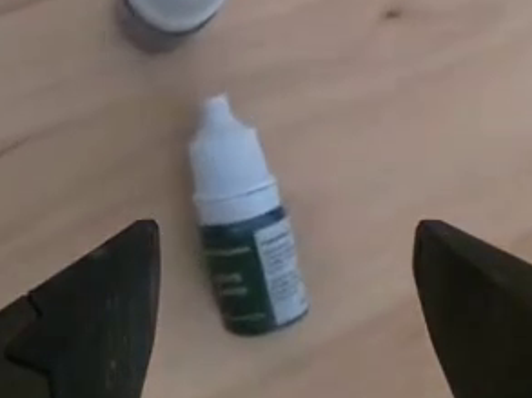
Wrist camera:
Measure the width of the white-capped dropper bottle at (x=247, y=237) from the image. 0.6 inches
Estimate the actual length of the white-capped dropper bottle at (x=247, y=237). 1.9 inches
